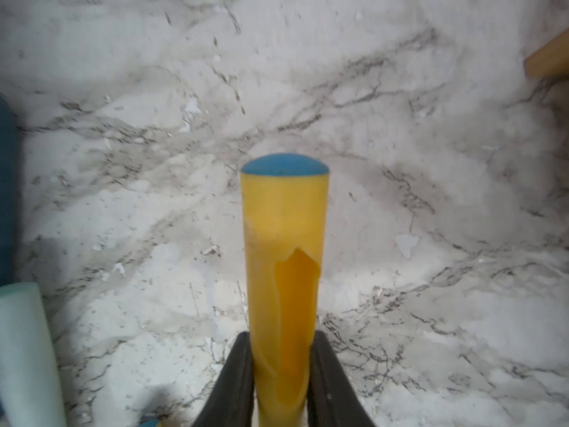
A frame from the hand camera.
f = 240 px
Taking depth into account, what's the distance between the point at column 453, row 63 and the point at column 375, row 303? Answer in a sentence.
The vector from the point at column 453, row 63 to the point at column 375, row 303 has a length of 16.1 cm.
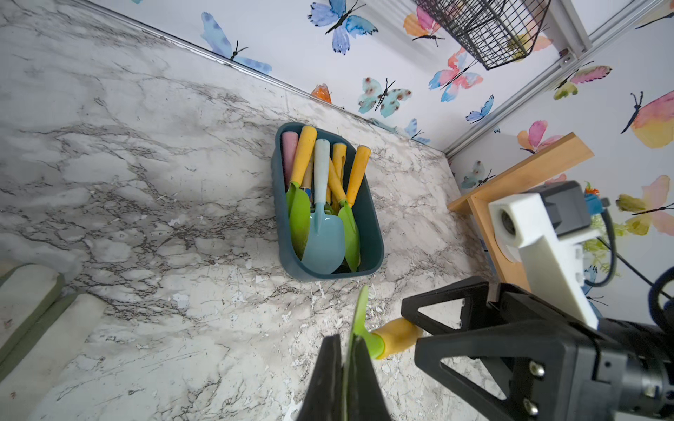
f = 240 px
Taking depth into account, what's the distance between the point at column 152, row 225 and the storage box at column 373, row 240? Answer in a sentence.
The vector from the point at column 152, row 225 to the storage box at column 373, row 240 has a length of 30.5 cm.
